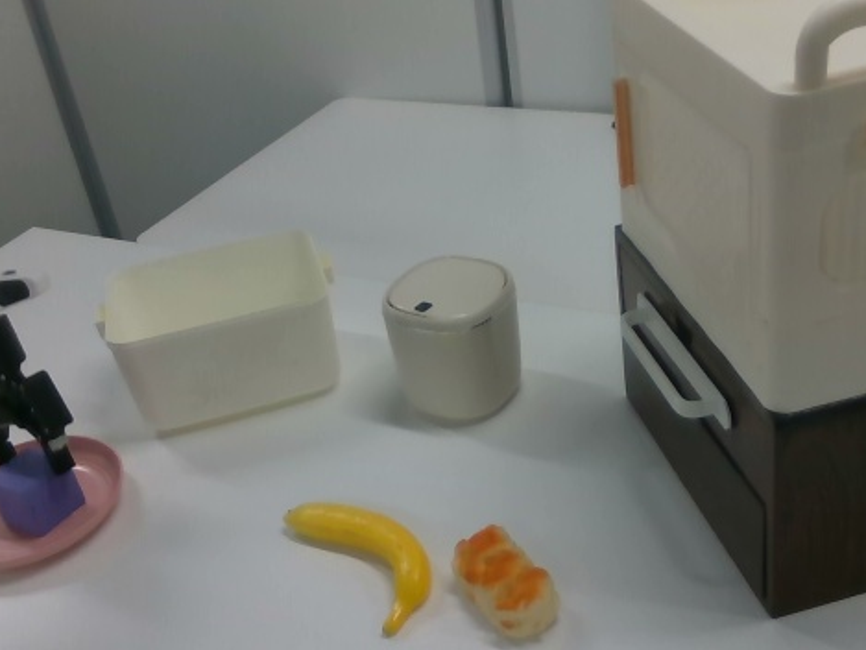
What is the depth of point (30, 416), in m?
1.11
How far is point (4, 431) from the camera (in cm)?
117.6
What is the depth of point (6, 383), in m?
1.10
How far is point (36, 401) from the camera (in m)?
1.09
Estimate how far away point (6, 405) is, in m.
1.11
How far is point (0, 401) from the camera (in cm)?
111.1
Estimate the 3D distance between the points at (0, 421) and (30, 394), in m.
0.08
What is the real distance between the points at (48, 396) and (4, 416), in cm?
6.7
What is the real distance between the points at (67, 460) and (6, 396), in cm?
8.7
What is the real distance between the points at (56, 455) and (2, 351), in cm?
11.4
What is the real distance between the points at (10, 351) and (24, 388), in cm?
4.9
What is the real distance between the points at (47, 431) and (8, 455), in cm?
11.5
